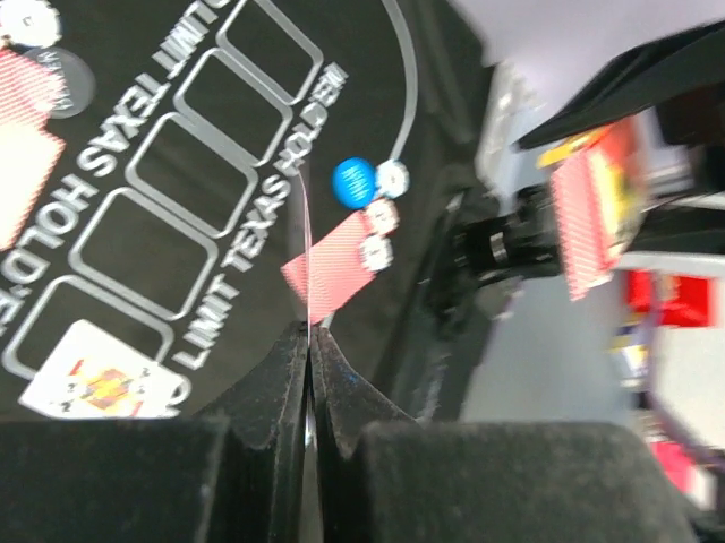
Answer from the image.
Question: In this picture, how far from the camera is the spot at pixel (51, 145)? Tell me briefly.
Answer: In camera coordinates, the spot at pixel (51, 145) has a depth of 32.8 centimetres.

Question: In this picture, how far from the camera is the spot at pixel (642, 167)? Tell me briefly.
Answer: In camera coordinates, the spot at pixel (642, 167) has a depth of 29.0 centimetres.

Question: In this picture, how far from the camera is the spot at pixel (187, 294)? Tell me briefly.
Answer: In camera coordinates, the spot at pixel (187, 294) has a depth of 37.9 centimetres.

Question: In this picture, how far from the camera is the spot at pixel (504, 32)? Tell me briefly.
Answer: In camera coordinates, the spot at pixel (504, 32) has a depth of 67.8 centimetres.

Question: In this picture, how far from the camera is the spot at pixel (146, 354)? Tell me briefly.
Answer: In camera coordinates, the spot at pixel (146, 354) has a depth of 35.3 centimetres.

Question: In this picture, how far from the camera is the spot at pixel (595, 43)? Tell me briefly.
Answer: In camera coordinates, the spot at pixel (595, 43) has a depth of 65.4 centimetres.

